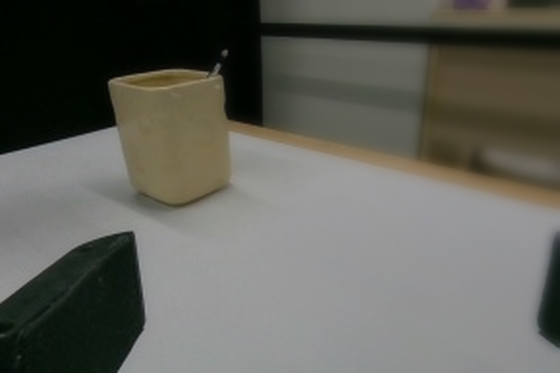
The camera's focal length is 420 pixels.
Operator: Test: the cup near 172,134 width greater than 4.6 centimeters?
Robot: yes
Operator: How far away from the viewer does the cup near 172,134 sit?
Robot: 35.8 centimeters
